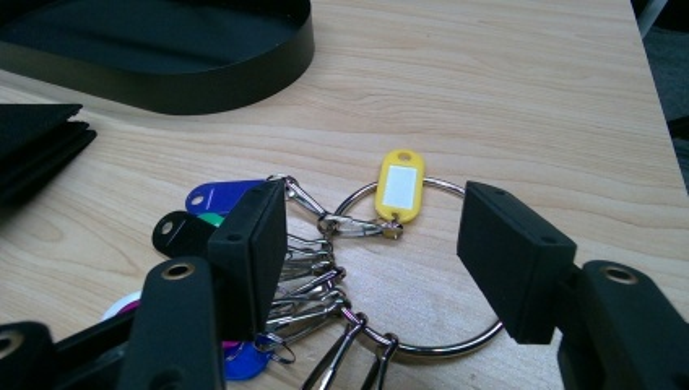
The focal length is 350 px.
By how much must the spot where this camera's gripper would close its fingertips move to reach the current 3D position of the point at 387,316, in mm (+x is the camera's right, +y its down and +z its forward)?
(8, 41, 26)

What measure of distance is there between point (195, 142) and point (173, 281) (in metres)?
0.162

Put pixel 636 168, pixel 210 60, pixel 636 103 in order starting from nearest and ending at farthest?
1. pixel 636 168
2. pixel 636 103
3. pixel 210 60

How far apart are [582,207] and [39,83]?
14.03 inches

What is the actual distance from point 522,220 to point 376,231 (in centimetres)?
8.4

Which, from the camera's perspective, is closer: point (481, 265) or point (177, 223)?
point (481, 265)

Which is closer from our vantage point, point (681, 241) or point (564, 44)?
point (681, 241)

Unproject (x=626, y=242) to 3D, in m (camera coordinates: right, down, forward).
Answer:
(0.127, 0.022, 0.158)

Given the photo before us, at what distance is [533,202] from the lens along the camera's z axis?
0.570 ft

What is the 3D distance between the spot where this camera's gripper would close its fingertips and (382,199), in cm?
5.6

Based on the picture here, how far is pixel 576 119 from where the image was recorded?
21.4cm

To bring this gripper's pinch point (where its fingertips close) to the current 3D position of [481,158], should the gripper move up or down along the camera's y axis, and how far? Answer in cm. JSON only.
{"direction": "up", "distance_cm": 2.7}

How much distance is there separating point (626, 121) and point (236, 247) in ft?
0.806

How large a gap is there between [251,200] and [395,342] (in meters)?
0.076

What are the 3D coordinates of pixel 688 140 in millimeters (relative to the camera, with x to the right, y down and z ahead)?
(1058, -166, 1080)

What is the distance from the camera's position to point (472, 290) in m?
0.145

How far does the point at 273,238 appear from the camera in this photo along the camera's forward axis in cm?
8.8

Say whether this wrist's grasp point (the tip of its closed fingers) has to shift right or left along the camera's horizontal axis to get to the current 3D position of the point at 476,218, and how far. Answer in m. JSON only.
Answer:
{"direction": "right", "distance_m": 0.026}

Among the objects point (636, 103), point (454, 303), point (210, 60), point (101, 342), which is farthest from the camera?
point (210, 60)

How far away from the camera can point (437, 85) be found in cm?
24.0

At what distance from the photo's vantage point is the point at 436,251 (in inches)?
6.19

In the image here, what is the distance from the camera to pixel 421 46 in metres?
0.274

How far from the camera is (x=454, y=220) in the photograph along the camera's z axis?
168 millimetres

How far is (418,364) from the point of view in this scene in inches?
4.99

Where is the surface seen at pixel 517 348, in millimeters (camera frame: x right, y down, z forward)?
(64, 57, 130)

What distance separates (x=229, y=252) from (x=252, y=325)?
16 mm

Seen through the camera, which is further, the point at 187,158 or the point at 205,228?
the point at 187,158
